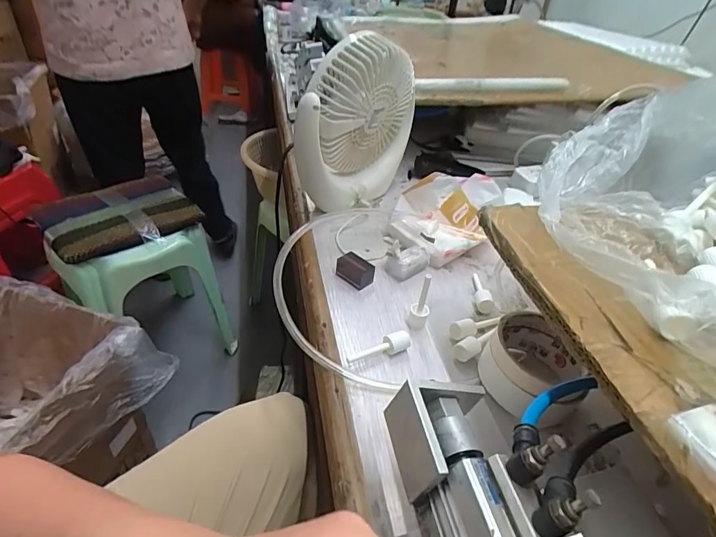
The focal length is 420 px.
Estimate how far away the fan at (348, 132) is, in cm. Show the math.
Edge pixels: (373, 31), (328, 211)
True span ≈ 24.5 cm
Span in pixels = √((373 − 328)² + (211 − 31)²) = 186 px
Depth = focal length × true span / span in pixels = 420 × 24.5 / 186 = 55.3 cm
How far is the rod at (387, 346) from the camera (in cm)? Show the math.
Edge pixels: (347, 361), (411, 338)
True span ≈ 6.2 cm
Span in pixels = √((411 − 347)² + (361 − 338)²) = 68 px
Depth = focal length × true span / span in pixels = 420 × 6.2 / 68 = 38.3 cm
